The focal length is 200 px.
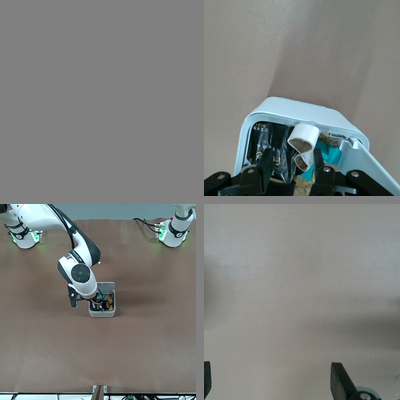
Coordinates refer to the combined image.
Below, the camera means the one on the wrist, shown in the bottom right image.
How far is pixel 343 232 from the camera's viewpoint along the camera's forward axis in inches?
23.53

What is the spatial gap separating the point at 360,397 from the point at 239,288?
0.55 metres

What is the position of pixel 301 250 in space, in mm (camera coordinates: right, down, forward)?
(-1, -151, 598)

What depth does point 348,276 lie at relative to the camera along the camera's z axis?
2.018 feet

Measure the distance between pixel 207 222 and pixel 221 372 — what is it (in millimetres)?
467

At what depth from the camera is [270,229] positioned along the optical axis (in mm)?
586

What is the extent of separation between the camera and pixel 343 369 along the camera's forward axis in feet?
0.56

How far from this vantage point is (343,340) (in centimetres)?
64.1

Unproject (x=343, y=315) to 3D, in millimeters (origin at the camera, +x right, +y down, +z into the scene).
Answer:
(123, 40, 630)

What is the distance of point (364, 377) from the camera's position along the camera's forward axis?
659 millimetres

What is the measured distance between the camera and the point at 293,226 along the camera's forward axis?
588mm

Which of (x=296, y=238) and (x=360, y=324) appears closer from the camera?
(x=296, y=238)

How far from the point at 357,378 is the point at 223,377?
1.394 feet

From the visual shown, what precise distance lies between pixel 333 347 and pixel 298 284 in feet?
0.72

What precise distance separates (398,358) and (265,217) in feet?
1.92

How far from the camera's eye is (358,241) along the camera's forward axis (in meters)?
0.60

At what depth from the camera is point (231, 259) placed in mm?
592

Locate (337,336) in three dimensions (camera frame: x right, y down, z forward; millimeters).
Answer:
(109, 104, 638)

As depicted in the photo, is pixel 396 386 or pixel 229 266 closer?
pixel 229 266

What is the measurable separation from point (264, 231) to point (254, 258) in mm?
83
